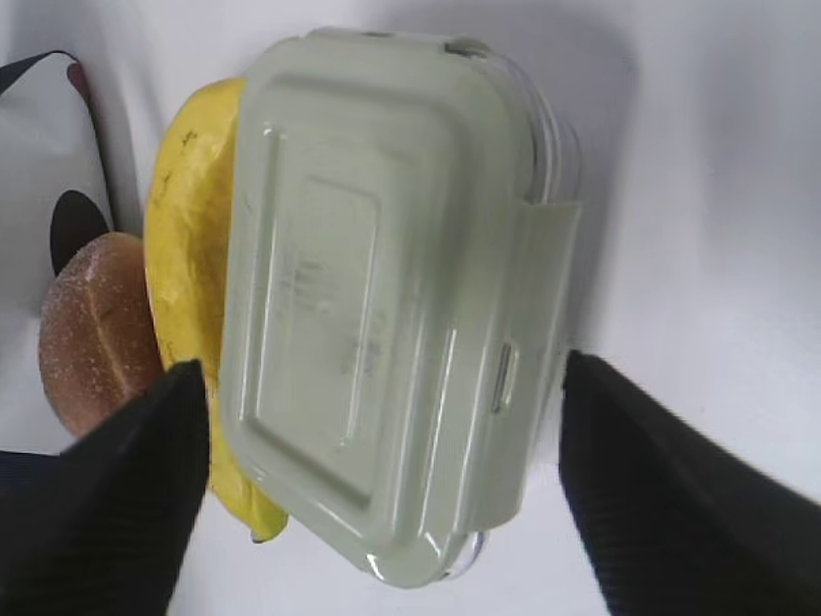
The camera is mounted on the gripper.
<question>side-to-side offset of the bread at (x=97, y=343) from fingertips
(Unit: metres) Format: JSON Count left as positive.</question>
<answer>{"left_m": 0.12}</answer>
<question>How far to go forward till I'm level with the bread at (x=97, y=343)? (Unit: metres) Format: JSON</question>
<answer>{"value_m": 0.16}</answer>
